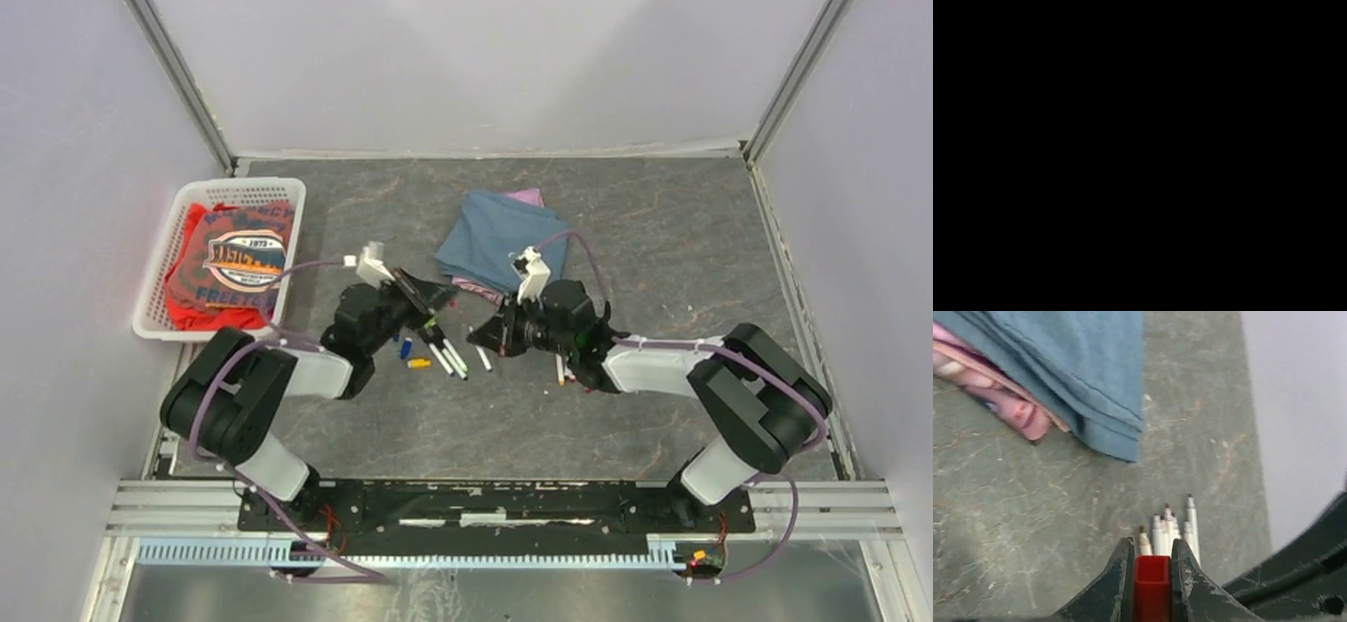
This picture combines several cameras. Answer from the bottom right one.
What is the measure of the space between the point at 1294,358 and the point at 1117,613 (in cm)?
71.5

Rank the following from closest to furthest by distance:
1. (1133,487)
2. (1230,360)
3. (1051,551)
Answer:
1. (1051,551)
2. (1133,487)
3. (1230,360)

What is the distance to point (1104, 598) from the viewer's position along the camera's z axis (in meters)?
0.086

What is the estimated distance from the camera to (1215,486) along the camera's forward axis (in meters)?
0.485

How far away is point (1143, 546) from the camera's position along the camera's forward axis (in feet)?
1.050

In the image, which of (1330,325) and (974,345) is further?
(1330,325)

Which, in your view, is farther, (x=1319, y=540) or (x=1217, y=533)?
(x=1217, y=533)

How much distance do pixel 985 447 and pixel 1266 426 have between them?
610mm

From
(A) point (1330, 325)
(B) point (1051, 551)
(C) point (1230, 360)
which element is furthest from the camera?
(A) point (1330, 325)

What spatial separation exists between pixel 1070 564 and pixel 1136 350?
0.544 feet

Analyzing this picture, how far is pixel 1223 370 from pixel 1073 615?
1.792ft

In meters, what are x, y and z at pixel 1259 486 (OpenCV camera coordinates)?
(0.211, 0.036, 0.667)

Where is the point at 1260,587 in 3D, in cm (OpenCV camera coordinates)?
(4.9, 4.9, 15.1)

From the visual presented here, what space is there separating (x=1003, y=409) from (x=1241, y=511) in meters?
0.425

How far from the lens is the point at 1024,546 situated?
0.727 ft

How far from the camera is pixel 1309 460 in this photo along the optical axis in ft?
2.263

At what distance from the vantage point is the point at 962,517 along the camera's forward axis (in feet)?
0.633

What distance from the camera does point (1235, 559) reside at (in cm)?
51.2

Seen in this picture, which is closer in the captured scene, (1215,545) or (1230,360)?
(1215,545)

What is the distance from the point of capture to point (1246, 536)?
57.2 cm

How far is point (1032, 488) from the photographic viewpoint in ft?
0.766

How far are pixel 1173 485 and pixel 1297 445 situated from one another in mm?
405

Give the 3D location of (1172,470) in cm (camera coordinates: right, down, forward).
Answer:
(3.4, 0.4, 39.2)
